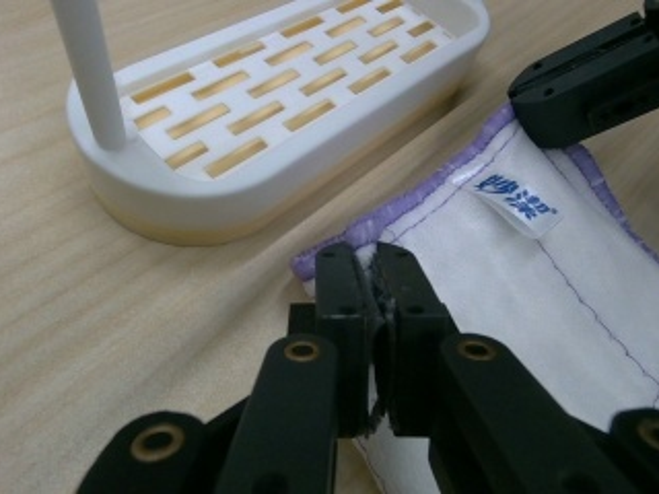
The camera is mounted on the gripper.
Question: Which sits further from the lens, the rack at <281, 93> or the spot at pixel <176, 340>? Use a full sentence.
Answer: Of the spot at pixel <176, 340> and the rack at <281, 93>, the more distant from the viewpoint is the rack at <281, 93>.

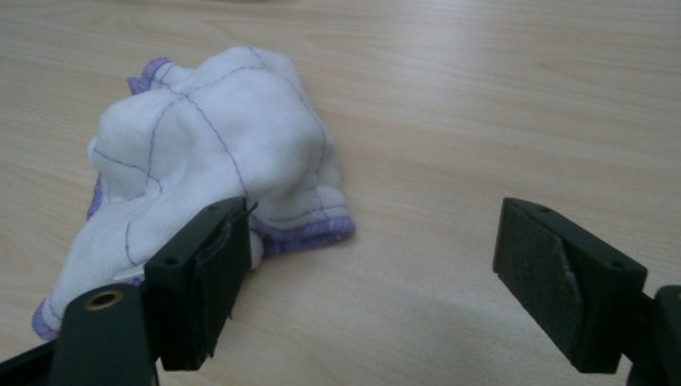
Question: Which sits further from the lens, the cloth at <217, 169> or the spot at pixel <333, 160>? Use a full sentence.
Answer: Of the spot at pixel <333, 160> and the cloth at <217, 169>, the more distant from the viewpoint is the spot at pixel <333, 160>.

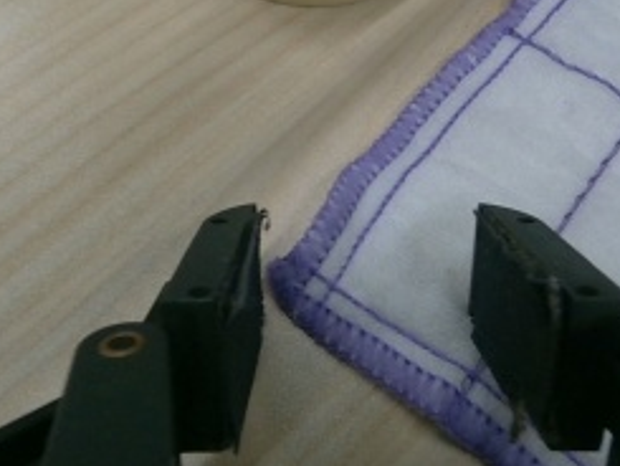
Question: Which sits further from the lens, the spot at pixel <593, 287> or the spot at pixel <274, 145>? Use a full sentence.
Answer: Of the spot at pixel <274, 145> and the spot at pixel <593, 287>, the more distant from the viewpoint is the spot at pixel <274, 145>.

